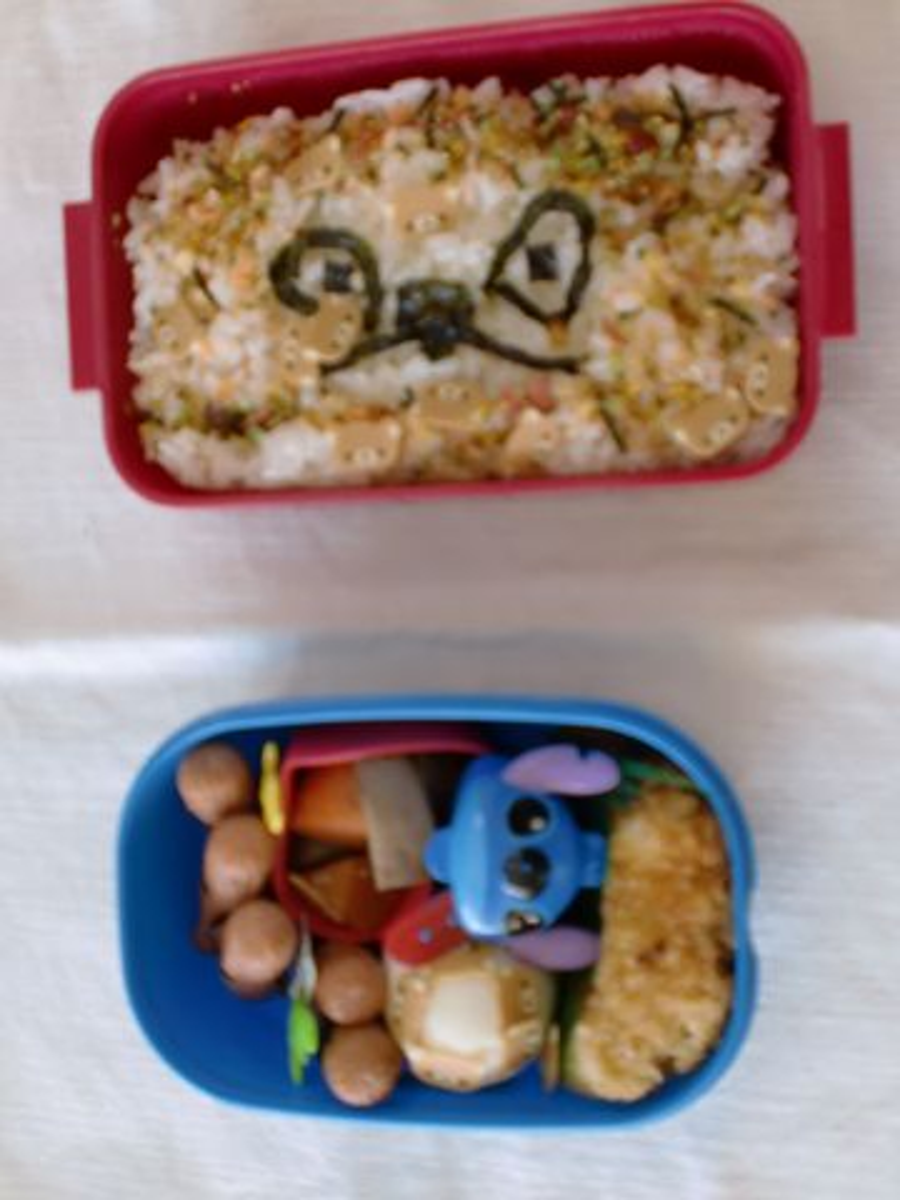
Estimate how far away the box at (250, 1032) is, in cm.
31.6
